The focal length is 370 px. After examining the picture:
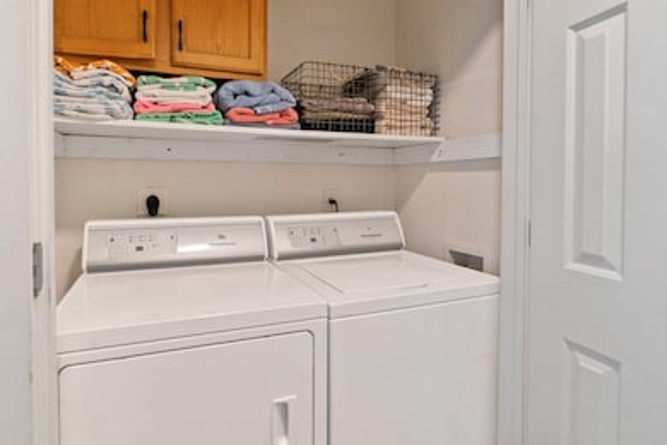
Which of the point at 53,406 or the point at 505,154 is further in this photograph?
the point at 505,154

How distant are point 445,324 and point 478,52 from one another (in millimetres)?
1108

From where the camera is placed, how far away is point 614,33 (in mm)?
995

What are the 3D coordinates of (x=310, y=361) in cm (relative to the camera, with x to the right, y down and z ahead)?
(-8, 38, 109)

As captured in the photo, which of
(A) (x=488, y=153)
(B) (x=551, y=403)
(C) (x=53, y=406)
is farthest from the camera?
(A) (x=488, y=153)

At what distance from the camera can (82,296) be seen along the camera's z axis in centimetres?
107

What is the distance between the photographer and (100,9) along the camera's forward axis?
45.9 inches

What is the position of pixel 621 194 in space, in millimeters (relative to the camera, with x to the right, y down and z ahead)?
(698, -83, 1026)

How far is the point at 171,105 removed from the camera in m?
1.30

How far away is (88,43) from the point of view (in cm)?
117

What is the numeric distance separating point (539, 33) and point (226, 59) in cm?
111

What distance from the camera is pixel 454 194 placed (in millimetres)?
1756

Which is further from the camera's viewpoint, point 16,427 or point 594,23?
point 594,23

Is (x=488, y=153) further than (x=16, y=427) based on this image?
Yes

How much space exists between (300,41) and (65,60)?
1143 mm

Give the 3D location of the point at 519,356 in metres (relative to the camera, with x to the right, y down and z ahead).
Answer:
(0.59, 0.43, 1.39)

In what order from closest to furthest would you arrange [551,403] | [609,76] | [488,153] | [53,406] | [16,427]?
[16,427]
[53,406]
[609,76]
[551,403]
[488,153]

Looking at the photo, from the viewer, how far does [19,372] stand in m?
0.62

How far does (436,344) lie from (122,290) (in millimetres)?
1043

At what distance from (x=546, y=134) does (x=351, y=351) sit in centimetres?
88

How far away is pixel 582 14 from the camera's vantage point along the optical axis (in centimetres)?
107

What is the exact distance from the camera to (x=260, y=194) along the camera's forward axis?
1825 millimetres

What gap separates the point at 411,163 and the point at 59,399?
1726 mm
